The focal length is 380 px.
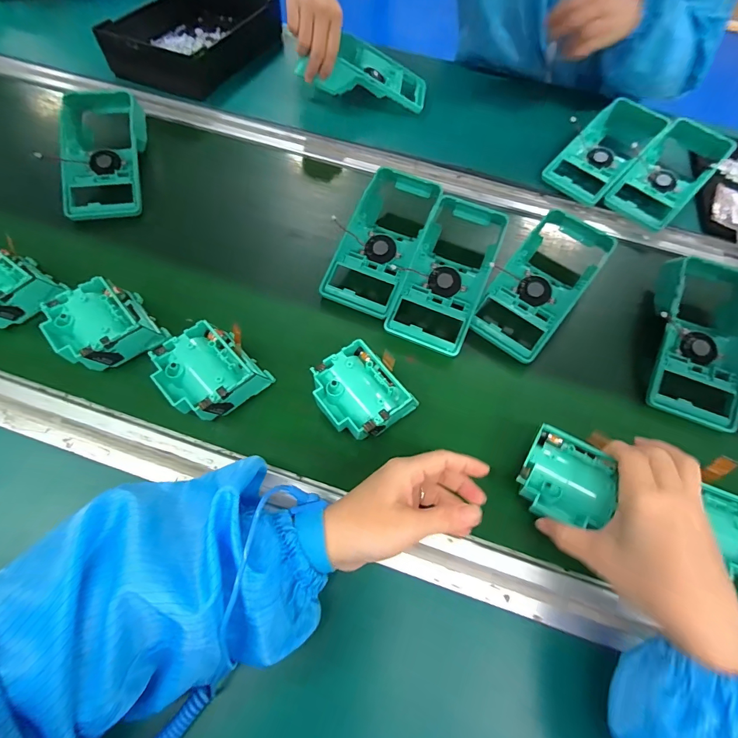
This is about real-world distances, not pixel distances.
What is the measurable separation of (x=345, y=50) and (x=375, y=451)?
0.593 m

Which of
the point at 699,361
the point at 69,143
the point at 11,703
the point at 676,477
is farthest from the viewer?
the point at 69,143

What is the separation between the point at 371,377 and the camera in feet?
1.080

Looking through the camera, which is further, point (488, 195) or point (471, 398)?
point (488, 195)

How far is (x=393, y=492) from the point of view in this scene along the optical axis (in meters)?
0.256

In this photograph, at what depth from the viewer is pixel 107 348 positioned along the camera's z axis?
1.083 feet

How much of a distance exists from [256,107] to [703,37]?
2.193 feet

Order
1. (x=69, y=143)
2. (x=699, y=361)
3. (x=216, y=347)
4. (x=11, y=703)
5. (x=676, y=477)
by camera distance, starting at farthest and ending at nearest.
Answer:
(x=69, y=143), (x=699, y=361), (x=216, y=347), (x=676, y=477), (x=11, y=703)

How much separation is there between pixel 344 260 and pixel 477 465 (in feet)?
0.830

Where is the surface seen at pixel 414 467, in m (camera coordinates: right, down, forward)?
(0.033, 0.070, 0.272)

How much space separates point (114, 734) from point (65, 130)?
583 millimetres

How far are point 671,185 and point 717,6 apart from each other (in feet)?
0.966

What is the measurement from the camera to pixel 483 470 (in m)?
0.292

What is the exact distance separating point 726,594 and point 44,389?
53.4 cm

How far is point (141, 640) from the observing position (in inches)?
8.27

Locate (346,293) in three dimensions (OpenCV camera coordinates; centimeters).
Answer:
(-2.4, -8.1, 41.0)

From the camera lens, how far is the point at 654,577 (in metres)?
0.223

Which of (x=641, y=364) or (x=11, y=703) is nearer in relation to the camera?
(x=11, y=703)

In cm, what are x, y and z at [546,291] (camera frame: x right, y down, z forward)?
(19.0, -8.3, 40.9)

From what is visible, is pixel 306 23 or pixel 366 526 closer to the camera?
pixel 366 526

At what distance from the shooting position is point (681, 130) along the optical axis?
0.529 metres

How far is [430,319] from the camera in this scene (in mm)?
409

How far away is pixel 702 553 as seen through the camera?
0.224 m
